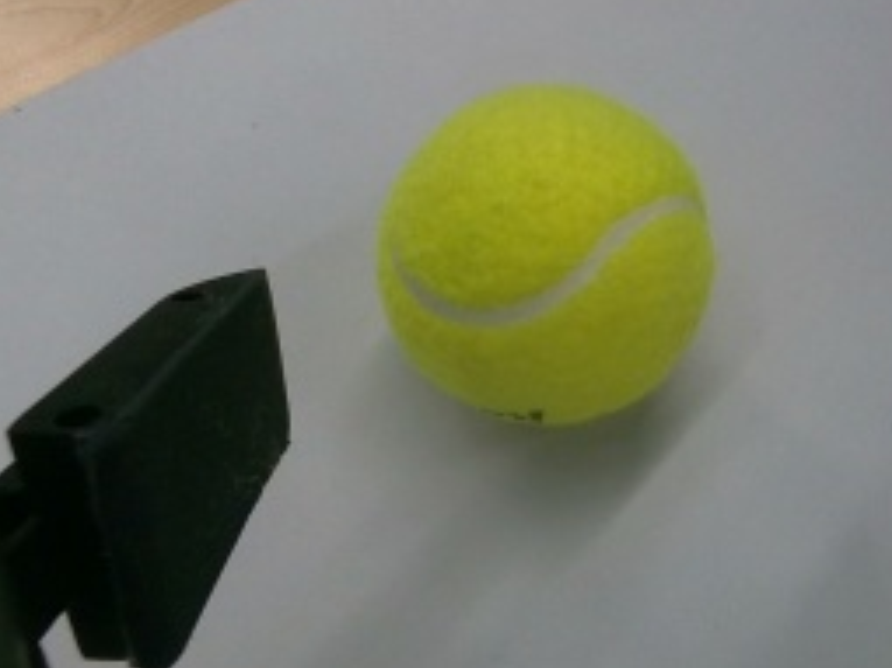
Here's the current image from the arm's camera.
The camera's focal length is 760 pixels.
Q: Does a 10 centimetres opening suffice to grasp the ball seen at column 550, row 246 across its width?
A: yep
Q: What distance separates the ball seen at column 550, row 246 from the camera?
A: about 12.2 centimetres
